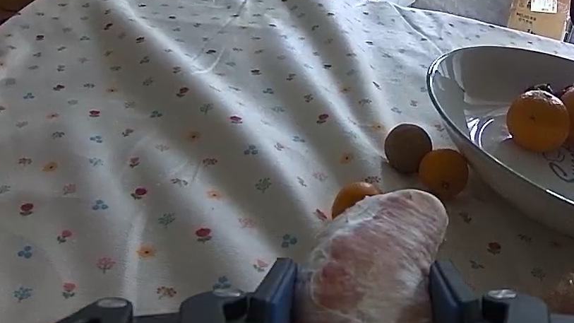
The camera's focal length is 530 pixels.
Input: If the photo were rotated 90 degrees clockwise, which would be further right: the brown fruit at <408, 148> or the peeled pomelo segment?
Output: The brown fruit
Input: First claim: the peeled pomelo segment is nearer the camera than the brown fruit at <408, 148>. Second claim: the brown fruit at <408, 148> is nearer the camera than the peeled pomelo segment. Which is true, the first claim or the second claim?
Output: The first claim
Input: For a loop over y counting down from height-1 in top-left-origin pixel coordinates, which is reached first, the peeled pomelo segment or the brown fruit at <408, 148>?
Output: The peeled pomelo segment
